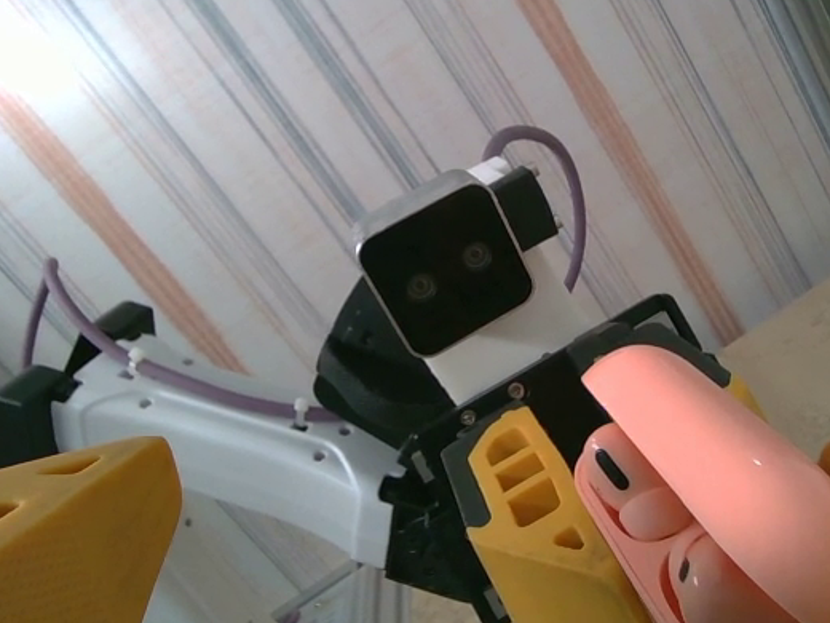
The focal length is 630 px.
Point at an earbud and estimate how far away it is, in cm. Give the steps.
Position in the image: (624, 480)
Edges: (591, 436), (668, 536)
Size in the image = sqrt((668 - 591)**2 + (536 - 436)**2) = 126 px
Real size ~ 2.0 cm
Distance = focal length * real size / size in the image = 630 * 2.0 / 126 = 10.0 cm
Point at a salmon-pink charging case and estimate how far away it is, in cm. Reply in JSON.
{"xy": [766, 503], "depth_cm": 7.9}
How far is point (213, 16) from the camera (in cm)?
64.5
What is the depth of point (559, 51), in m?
0.700
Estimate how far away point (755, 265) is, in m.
0.788
